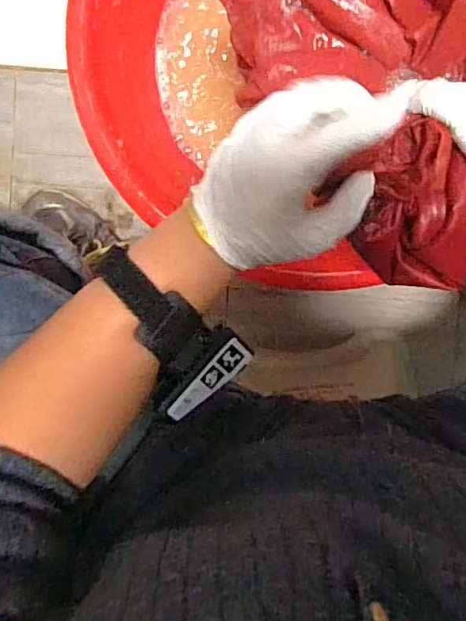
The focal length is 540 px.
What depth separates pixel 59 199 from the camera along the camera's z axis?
0.655 m

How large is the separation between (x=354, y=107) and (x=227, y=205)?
9.1 centimetres

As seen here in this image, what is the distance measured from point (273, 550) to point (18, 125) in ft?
2.025

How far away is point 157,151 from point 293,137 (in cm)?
33.2

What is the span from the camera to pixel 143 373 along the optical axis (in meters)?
0.340

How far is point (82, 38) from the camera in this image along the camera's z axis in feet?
1.542

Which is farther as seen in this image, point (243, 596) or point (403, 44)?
point (403, 44)

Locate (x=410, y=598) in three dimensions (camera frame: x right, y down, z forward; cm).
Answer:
(5.8, 9.1, 20.7)

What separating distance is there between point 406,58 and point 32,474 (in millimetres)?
313

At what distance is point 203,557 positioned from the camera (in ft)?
0.715

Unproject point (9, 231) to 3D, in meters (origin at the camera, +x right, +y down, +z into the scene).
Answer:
(-0.203, -0.074, 0.483)

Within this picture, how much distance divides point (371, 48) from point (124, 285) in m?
0.208

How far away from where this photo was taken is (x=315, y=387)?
617 mm

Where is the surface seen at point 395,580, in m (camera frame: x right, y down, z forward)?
(0.055, 0.088, 0.213)

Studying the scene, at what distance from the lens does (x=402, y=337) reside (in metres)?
0.718

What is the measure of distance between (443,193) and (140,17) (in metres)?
0.401

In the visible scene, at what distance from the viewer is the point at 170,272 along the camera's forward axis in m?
0.328

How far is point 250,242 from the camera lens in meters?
0.314

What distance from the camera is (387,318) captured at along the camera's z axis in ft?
2.346
